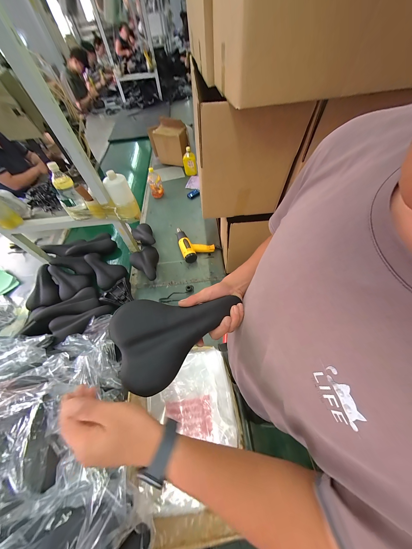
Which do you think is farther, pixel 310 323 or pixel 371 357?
pixel 310 323

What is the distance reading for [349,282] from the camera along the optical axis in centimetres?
16.2

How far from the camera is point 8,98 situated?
46.38 inches

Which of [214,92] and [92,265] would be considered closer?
[214,92]

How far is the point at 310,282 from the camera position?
205mm

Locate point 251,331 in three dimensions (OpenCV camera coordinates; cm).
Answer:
(8.5, 10.5, 32.7)

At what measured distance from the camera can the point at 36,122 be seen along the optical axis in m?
1.288

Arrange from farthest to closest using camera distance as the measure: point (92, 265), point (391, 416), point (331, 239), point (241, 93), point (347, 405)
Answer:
point (92, 265) → point (241, 93) → point (331, 239) → point (347, 405) → point (391, 416)

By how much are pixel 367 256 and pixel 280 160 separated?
1.805 ft

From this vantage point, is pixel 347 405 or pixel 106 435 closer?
pixel 347 405

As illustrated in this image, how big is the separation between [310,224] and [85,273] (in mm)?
1120

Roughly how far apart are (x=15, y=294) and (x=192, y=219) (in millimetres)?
1155

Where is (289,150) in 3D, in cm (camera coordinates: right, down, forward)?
(25.6, -38.3, 54.1)

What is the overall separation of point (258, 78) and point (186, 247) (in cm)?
73.2

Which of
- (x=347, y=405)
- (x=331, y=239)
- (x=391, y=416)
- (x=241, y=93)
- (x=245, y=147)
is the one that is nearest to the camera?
(x=391, y=416)

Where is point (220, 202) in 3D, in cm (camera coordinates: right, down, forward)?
(5.2, -26.2, 63.7)

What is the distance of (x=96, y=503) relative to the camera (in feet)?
1.115

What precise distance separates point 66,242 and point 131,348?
1.374 meters

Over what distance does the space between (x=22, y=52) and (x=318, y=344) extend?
3.039ft

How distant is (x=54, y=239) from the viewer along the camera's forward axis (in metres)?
1.242

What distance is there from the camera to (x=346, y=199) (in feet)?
0.614

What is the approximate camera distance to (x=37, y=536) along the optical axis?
307mm

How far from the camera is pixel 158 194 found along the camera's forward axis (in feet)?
4.564
